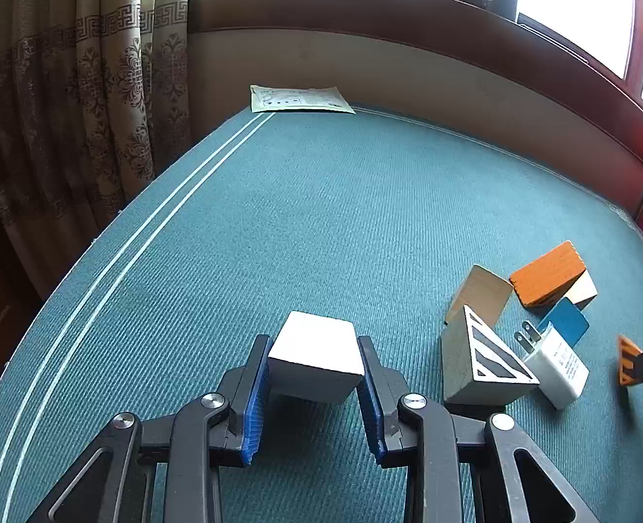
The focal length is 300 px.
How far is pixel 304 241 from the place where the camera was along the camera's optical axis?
0.644 feet

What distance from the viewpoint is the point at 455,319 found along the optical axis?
14.1 cm

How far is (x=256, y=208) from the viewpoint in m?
0.216

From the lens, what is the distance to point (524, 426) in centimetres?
11.7

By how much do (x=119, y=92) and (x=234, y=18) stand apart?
0.254m

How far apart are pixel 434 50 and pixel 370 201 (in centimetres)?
38.0

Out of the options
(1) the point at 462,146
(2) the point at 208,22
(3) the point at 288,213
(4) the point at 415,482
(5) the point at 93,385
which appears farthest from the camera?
(2) the point at 208,22

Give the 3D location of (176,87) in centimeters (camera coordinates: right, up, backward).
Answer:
(-28.5, 34.8, -47.8)

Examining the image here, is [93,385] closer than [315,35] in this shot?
Yes

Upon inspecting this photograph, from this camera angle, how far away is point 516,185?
318 mm

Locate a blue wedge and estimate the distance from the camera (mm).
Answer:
(565, 320), 148 mm

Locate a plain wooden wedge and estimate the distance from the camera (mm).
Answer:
(482, 293), 156 mm

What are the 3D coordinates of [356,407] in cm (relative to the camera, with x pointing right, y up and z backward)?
(1.6, -6.6, -12.4)

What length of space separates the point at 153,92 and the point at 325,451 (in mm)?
642

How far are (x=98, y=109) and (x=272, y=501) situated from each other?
650 millimetres

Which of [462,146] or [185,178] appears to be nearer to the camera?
[185,178]

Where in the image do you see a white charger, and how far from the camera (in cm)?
(556, 367), 12.1 cm

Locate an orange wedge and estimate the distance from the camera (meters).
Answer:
(548, 273), 0.173 meters

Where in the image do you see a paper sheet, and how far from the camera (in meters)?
(301, 100), 0.397 meters

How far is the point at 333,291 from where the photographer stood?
0.170 m

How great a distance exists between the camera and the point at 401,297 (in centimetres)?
17.3

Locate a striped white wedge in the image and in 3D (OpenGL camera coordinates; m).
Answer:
(487, 359), at (0.074, -0.043, -0.114)

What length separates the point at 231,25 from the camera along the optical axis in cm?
41.9
